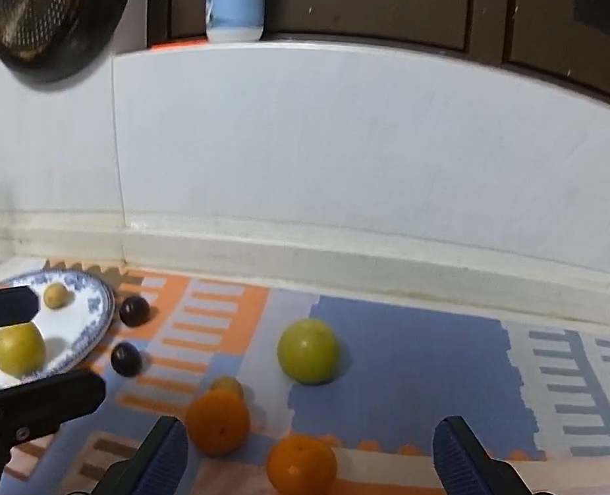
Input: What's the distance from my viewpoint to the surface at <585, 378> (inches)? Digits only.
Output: 11.9
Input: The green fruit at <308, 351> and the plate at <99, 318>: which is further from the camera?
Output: plate
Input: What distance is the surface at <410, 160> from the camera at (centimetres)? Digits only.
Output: 37.8
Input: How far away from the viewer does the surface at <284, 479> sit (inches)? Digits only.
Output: 7.7
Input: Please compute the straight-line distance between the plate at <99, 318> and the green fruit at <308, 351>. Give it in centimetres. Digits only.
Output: 20.1
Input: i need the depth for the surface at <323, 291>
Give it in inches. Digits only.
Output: 16.6
